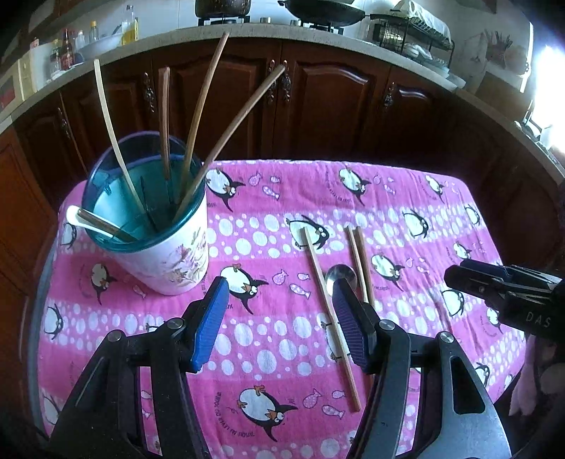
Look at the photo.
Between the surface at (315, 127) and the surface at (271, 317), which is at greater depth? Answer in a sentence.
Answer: The surface at (315, 127) is more distant.
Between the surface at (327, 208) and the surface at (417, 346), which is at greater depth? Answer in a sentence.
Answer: The surface at (327, 208) is more distant.
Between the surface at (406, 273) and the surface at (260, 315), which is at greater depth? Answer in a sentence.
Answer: The surface at (406, 273) is more distant.
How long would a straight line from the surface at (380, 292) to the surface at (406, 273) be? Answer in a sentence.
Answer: That's roughly 0.058 m.
